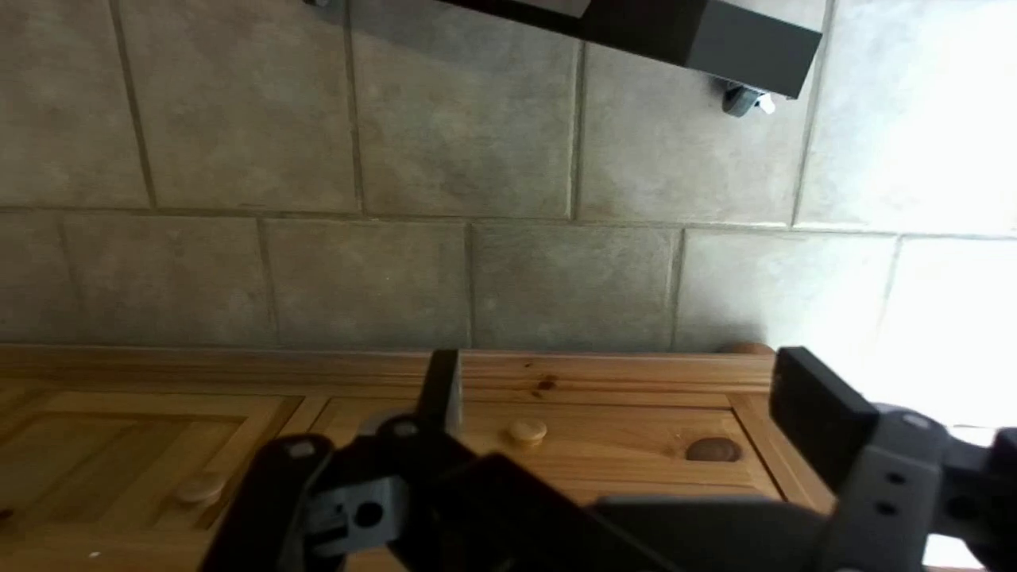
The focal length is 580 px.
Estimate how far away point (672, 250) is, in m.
0.844
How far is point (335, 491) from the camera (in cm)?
10.7
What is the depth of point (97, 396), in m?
0.781
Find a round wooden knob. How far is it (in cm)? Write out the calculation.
Location: (199, 489)
Endpoints: (176, 488), (223, 488)
Apparent size = 223 − 176 = 47 px
Actual size ≈ 4.7 cm
Distance = focal length × actual size / apparent size = 580 × 4.7 / 47 = 58.0 cm
